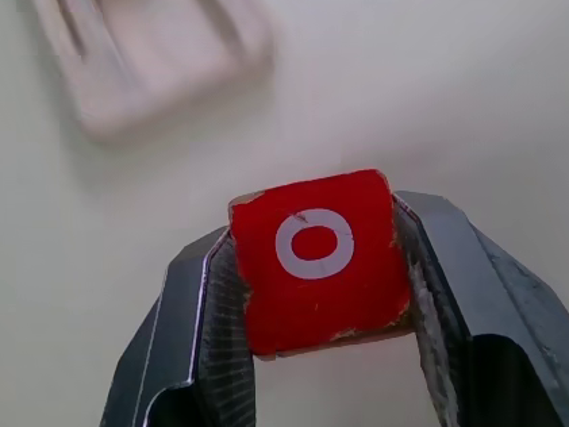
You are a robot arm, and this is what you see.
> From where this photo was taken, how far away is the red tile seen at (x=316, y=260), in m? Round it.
0.09 m.
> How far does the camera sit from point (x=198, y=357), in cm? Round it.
6 cm.
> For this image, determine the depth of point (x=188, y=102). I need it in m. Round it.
0.14 m.
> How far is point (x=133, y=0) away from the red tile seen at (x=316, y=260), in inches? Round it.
4 in.
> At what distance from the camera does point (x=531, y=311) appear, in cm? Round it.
6 cm.
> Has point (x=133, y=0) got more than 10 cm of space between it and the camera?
Yes.
